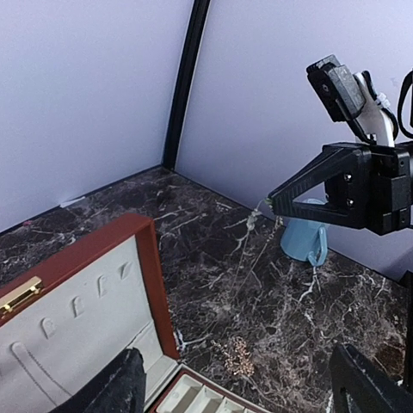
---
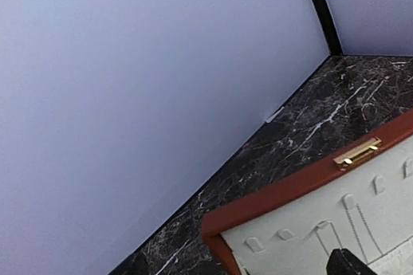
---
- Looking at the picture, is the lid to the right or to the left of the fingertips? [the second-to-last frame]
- Left
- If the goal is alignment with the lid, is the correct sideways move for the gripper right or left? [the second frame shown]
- Right
